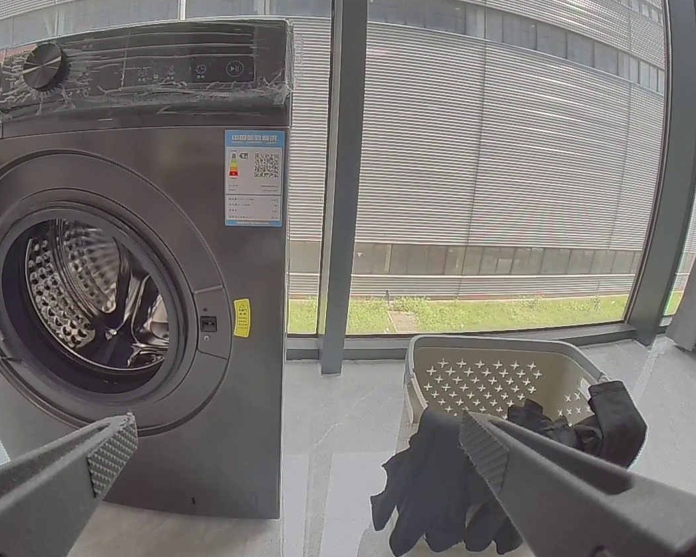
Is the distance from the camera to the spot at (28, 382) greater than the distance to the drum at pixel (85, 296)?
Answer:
No.
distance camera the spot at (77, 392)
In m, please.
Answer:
Roughly 0.444 meters.
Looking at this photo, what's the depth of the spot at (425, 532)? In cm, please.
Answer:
Roughly 48.8 centimeters.
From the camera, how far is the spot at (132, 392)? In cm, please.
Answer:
Roughly 46.0 centimeters.
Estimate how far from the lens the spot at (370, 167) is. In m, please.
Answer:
Roughly 1.022 meters.
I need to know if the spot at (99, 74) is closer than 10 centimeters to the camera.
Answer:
No.
